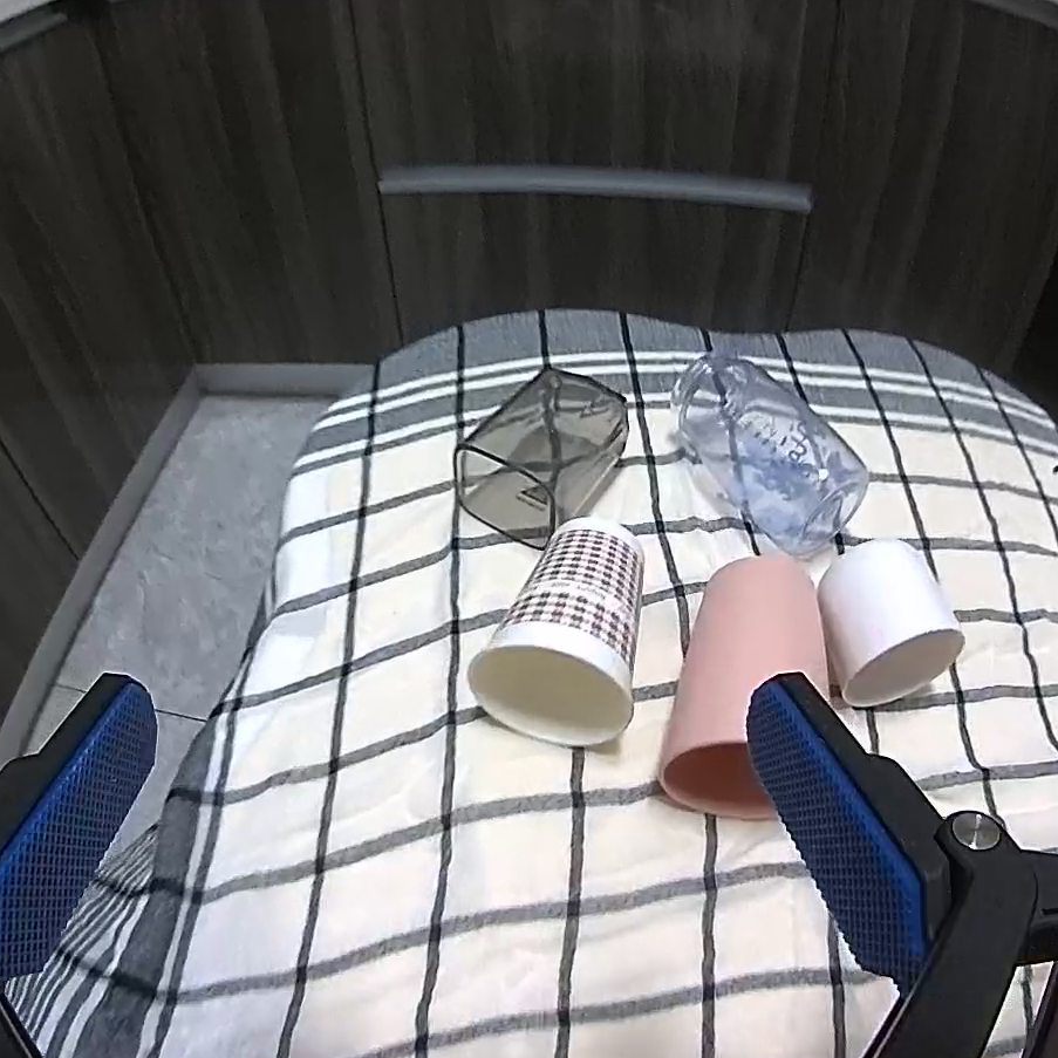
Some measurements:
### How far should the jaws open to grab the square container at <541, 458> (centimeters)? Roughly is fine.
11 centimeters

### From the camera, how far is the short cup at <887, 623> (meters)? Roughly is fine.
0.28 meters

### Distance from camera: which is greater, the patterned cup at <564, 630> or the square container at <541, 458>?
the square container

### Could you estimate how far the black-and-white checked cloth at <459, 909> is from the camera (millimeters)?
271 millimeters

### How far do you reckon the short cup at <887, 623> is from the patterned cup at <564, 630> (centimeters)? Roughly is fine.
15 centimeters

